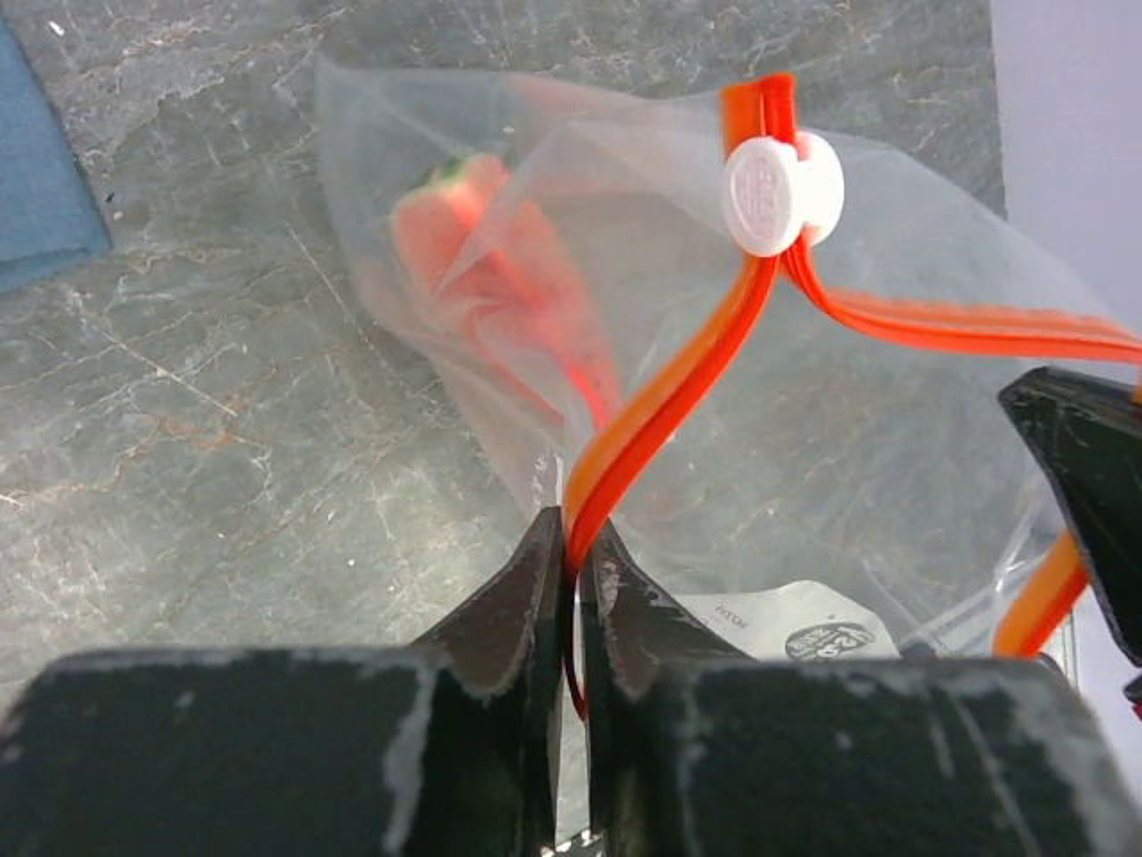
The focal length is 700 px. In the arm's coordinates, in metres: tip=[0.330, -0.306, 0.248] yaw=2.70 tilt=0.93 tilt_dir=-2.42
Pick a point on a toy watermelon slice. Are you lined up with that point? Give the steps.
Toy watermelon slice: at (521, 290)
Where the gripper would land if lowered vertically: (363, 444)
Error right in the image ≈ 0.094 m
Error up in the image ≈ 0.086 m
Image right, in the arm's axes = (cos(yaw), sin(yaw)) = (cos(2.70), sin(2.70)) = (-0.904, 0.427)
Image up, in the arm's axes = (-sin(yaw), cos(yaw)) = (-0.427, -0.904)
Move = error right × image right + error up × image up = 0.094 × (-0.904, 0.427) + 0.086 × (-0.427, -0.904) = (-0.122, -0.038) m
Goal = tip + move = (0.330, -0.306) + (-0.122, -0.038) = (0.208, -0.344) m
Length of the move = √((-0.122)² + (-0.038)²) = 0.128 m
Lined up (within 0.02 m)? 0.128 ≥ 0.02, so no
